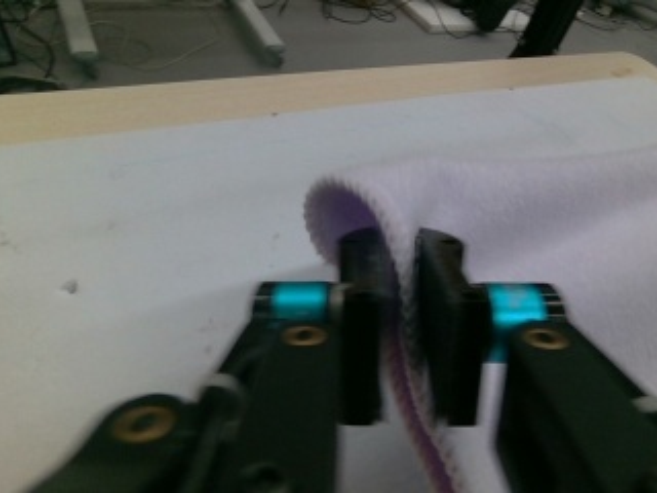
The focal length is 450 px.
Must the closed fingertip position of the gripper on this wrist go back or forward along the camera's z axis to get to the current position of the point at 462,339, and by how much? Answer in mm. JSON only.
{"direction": "back", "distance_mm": 36}

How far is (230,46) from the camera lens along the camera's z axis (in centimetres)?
157.5

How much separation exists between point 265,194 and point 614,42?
9.255 feet

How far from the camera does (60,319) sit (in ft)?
0.543

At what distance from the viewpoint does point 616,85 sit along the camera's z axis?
1.307 ft

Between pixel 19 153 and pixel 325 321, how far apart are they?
205mm

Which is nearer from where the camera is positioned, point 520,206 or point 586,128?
point 520,206

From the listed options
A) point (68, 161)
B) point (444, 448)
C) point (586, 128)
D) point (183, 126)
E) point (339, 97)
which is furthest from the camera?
point (586, 128)

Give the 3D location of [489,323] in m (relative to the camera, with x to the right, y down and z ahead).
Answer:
(0.029, 0.014, 0.077)

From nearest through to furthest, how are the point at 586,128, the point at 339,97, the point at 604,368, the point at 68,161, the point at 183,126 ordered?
the point at 604,368 < the point at 68,161 < the point at 183,126 < the point at 339,97 < the point at 586,128

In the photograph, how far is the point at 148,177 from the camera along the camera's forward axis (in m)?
0.220

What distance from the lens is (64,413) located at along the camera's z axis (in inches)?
5.72

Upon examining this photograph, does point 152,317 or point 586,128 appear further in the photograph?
point 586,128

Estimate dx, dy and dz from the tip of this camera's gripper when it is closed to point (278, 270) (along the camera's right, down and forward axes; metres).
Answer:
(-0.038, 0.003, 0.083)

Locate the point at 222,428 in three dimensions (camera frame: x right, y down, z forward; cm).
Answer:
(-1.3, 2.3, 5.7)

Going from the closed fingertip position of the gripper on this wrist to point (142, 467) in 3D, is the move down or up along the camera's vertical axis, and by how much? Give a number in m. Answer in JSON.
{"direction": "down", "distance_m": 0.017}

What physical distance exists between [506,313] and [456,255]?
0.018 meters

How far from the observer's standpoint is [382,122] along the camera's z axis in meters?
0.285

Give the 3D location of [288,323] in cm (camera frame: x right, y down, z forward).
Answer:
(-0.6, 1.3, 7.3)

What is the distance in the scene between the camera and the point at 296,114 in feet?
0.899

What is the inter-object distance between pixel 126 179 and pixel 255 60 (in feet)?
4.818

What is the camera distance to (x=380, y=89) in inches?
12.78

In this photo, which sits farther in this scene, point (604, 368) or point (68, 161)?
point (68, 161)

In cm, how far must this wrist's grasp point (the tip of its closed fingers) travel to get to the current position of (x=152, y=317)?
10.3

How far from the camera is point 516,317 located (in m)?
0.078

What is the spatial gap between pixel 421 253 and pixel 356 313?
0.96 inches

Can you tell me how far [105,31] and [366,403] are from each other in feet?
5.763
